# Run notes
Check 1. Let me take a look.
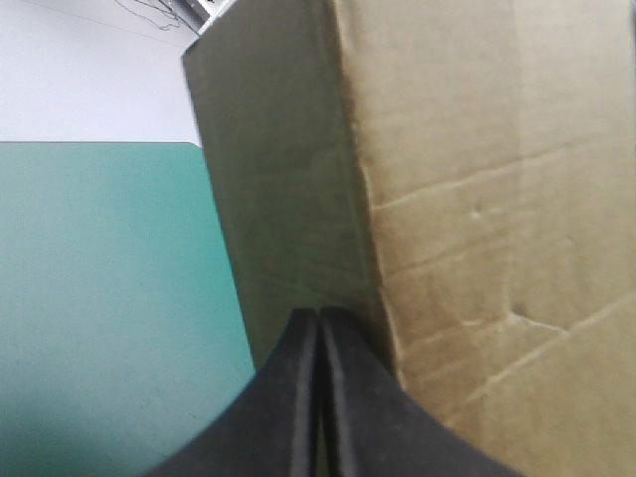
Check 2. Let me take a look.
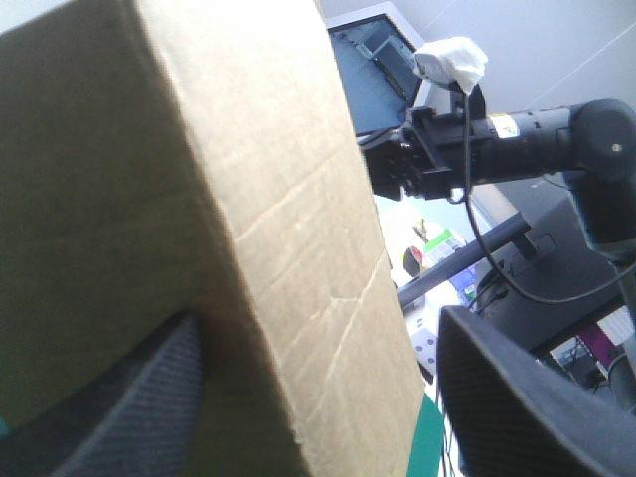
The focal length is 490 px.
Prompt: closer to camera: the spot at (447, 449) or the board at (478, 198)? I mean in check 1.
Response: The spot at (447, 449)

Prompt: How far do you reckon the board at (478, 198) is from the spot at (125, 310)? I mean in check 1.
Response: Roughly 40.5 centimeters

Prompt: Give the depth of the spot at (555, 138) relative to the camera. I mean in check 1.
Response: Roughly 12.6 centimeters

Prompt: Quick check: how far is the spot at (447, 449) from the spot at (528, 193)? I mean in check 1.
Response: Roughly 7.9 centimeters

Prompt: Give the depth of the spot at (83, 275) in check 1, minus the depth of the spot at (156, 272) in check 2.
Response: 32.6 centimeters

